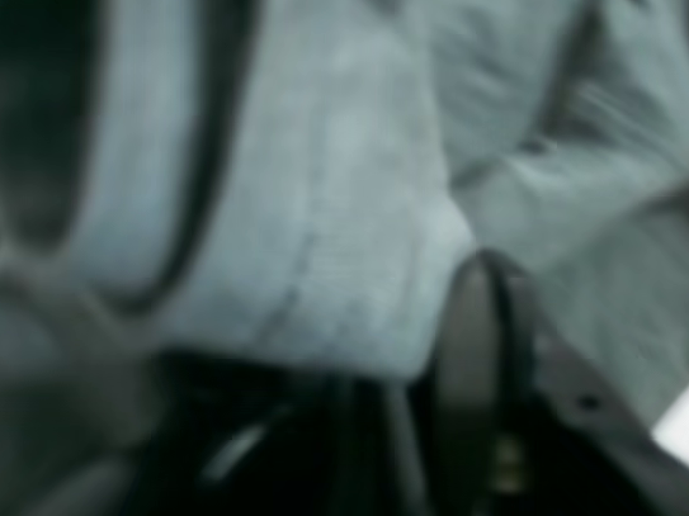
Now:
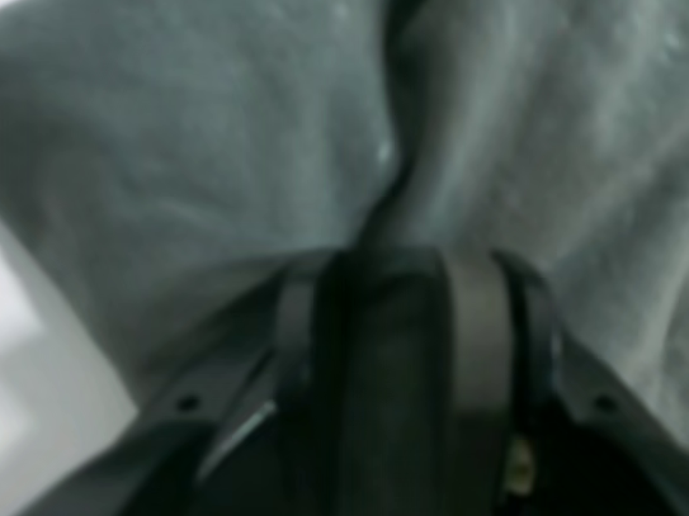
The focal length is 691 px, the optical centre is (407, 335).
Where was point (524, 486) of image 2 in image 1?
on the gripper
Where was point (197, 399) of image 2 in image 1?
on the gripper
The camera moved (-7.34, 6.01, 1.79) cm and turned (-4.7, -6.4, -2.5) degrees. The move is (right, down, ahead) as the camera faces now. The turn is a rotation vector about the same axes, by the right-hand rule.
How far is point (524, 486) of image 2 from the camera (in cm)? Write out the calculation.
In image 1: it moves with the camera, so can't triangulate
Depth ≈ 9.3 cm
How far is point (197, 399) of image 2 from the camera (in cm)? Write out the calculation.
In image 1: it moves with the camera, so can't triangulate
Depth ≈ 8.2 cm
